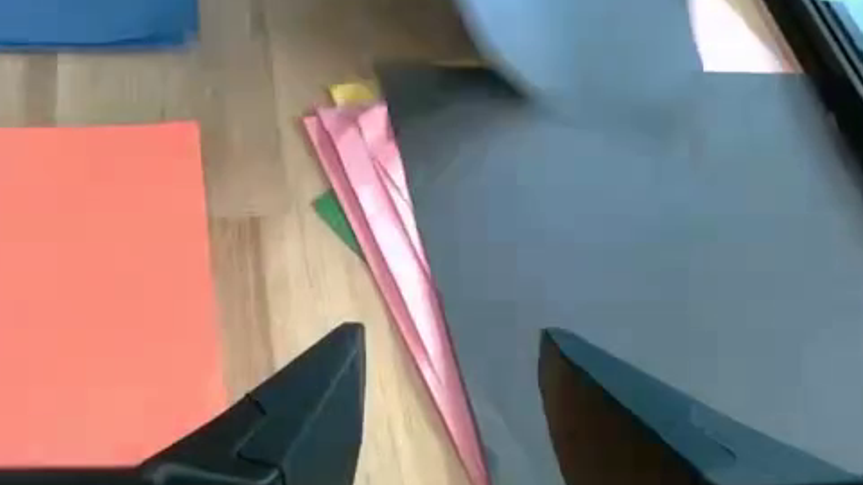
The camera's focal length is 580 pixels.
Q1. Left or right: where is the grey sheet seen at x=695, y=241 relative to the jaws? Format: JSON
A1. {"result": "right"}

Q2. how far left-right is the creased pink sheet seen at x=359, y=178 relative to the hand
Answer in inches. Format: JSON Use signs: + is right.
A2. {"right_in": -1}

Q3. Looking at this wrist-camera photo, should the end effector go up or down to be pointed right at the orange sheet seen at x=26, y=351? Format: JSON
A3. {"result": "down"}

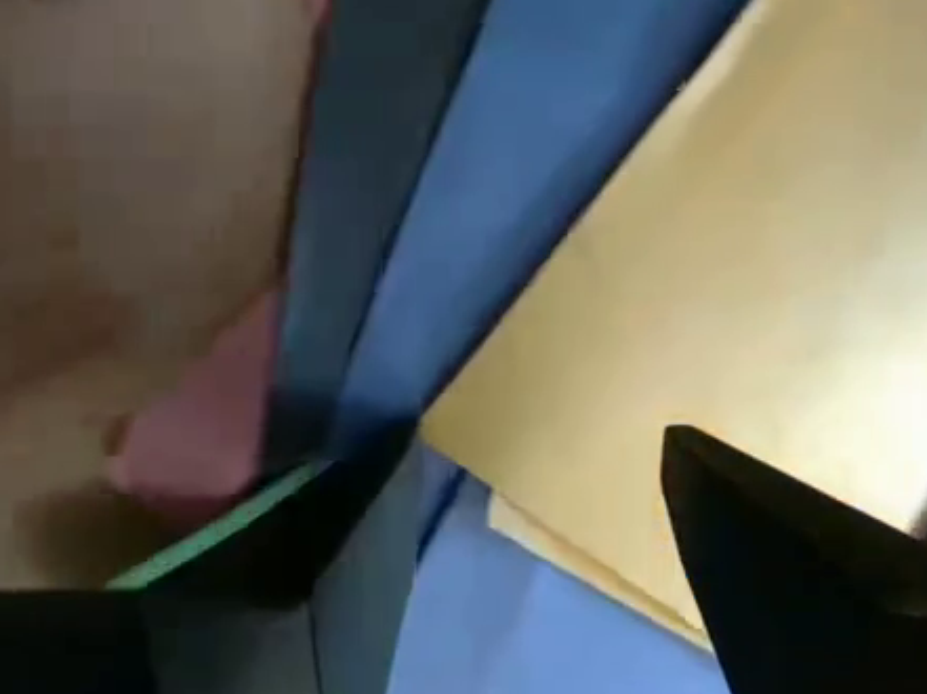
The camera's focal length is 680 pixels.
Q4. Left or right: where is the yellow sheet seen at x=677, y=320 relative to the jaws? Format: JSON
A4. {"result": "right"}

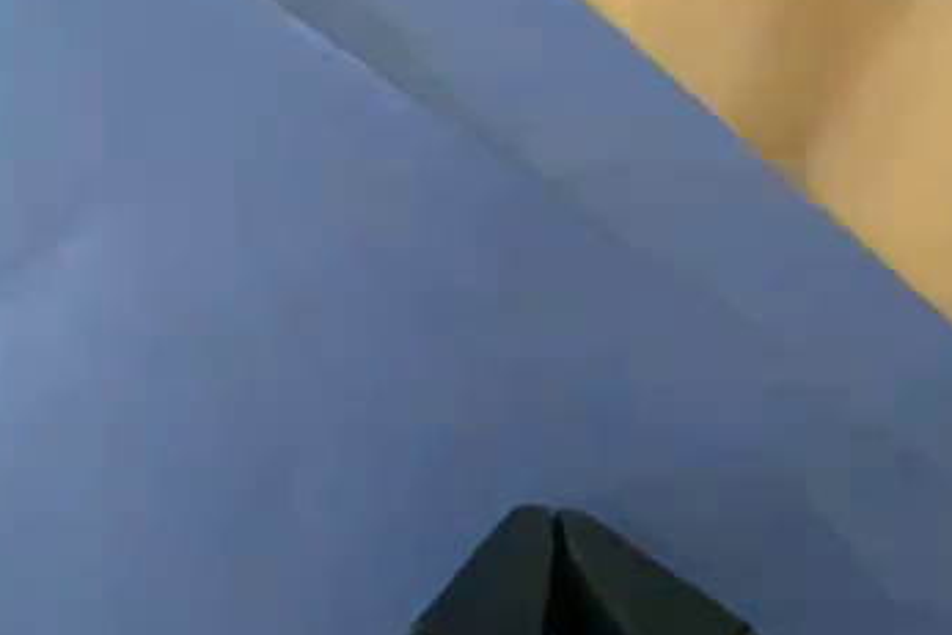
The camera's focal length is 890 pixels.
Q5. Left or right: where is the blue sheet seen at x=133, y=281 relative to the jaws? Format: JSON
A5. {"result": "left"}

